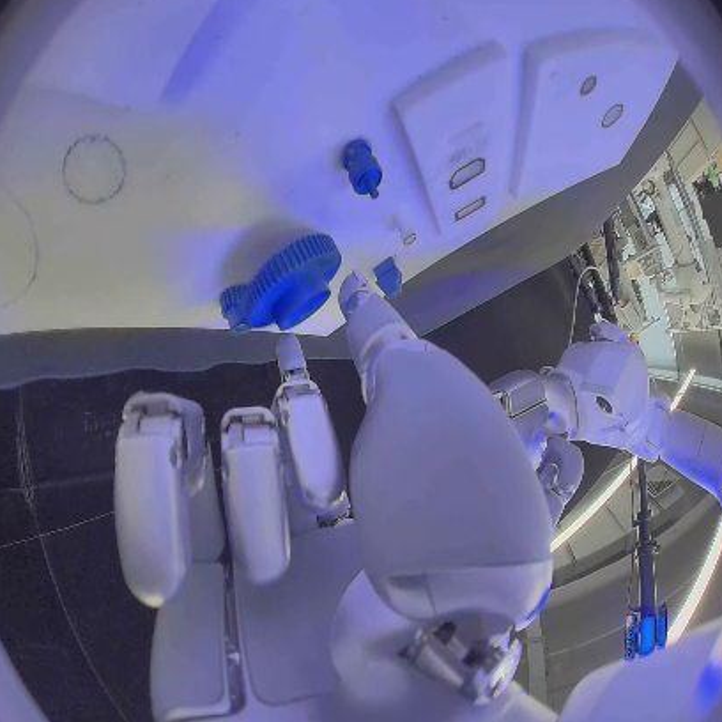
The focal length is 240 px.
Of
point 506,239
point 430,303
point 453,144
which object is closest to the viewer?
point 453,144

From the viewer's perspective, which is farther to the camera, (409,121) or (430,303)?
(430,303)

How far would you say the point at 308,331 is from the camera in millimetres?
266

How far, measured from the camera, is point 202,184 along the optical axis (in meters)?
0.071

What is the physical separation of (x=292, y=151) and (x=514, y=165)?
5.48 inches

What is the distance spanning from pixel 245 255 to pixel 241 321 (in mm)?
34

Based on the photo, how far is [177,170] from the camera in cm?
6.0

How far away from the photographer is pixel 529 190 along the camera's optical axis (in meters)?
0.148

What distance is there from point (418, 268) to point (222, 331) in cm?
18.9

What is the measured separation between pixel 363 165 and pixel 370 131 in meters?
0.013

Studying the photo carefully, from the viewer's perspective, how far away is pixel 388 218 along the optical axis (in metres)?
0.145

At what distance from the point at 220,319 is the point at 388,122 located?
148 millimetres

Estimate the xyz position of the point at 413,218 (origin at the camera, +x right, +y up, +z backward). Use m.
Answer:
(0.036, 0.079, -0.154)

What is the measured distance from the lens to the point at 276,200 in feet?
0.319

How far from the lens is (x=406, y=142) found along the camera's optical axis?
9.4cm

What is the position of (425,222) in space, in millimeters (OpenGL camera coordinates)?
(47, 82, -162)

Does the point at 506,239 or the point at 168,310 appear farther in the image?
the point at 506,239

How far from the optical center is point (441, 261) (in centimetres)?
23.9

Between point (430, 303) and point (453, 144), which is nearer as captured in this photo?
point (453, 144)

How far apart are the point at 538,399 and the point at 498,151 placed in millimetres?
160

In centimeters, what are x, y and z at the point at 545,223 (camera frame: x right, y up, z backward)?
(23.2, 14.3, -23.2)

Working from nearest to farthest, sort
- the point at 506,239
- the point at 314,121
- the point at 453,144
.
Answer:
the point at 314,121, the point at 453,144, the point at 506,239

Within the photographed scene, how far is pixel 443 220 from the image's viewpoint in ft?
0.503
